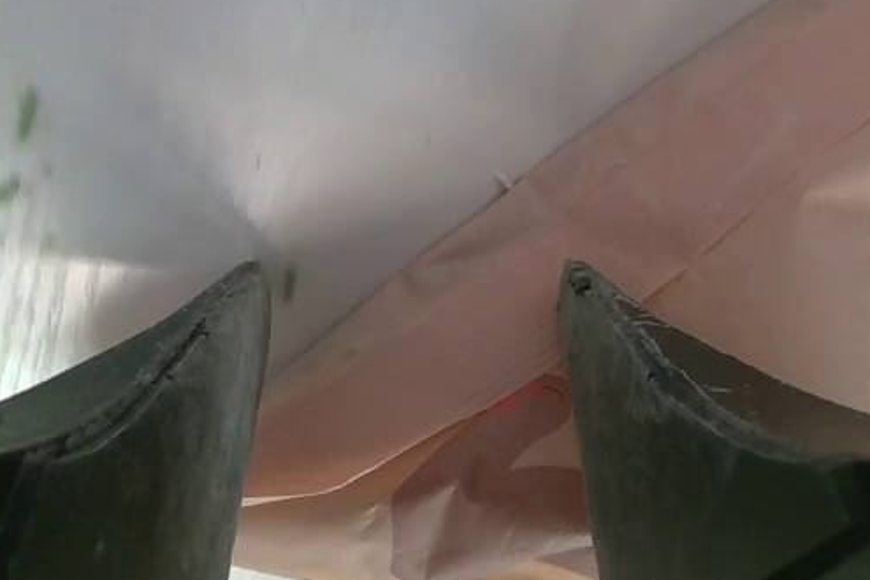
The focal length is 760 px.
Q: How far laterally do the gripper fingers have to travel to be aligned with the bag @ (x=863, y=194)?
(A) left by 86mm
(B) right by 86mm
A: (B) right by 86mm
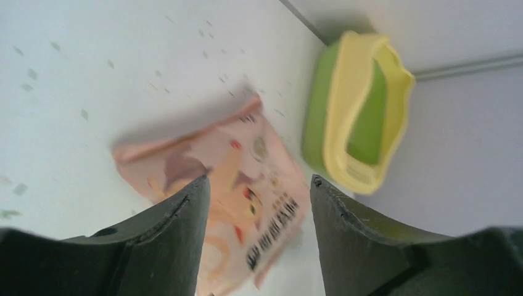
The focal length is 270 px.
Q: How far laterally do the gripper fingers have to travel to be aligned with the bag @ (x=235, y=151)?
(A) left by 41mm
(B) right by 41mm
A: (A) left by 41mm
